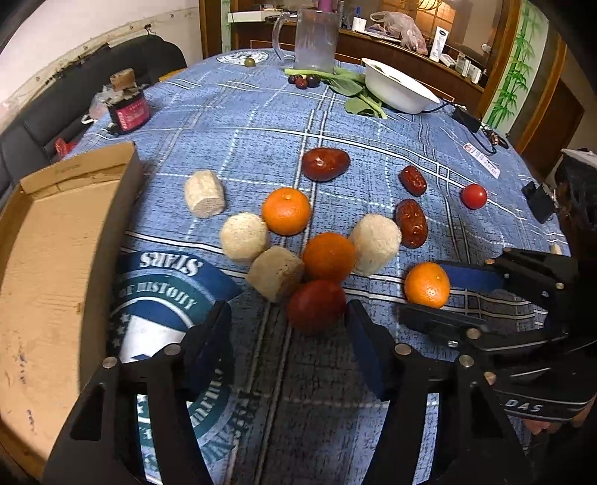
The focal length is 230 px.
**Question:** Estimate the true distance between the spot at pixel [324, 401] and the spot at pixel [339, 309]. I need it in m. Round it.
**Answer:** Roughly 0.05m.

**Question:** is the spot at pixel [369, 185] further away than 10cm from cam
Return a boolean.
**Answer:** true

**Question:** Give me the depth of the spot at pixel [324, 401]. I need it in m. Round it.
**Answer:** 0.10m or so.

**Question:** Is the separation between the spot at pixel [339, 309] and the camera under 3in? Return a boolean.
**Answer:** false

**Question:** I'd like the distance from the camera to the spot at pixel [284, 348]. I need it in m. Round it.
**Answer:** About 0.12m.

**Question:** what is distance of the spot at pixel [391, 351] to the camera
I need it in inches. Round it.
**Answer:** 3in.

